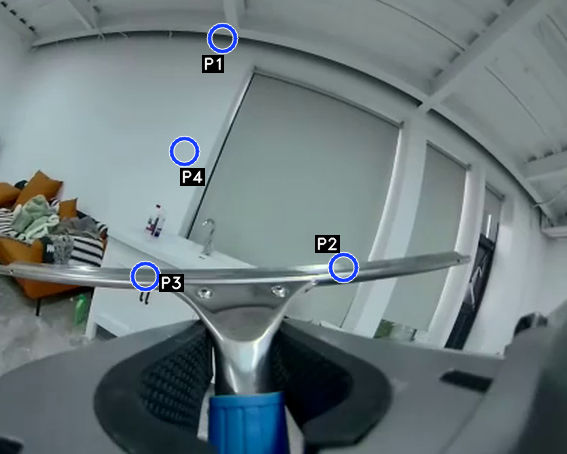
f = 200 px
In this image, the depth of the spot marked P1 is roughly 152.8 cm.
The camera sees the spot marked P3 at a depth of 10.3 cm.
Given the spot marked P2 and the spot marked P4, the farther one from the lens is the spot marked P4.
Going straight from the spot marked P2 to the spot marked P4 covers 167.8 cm.
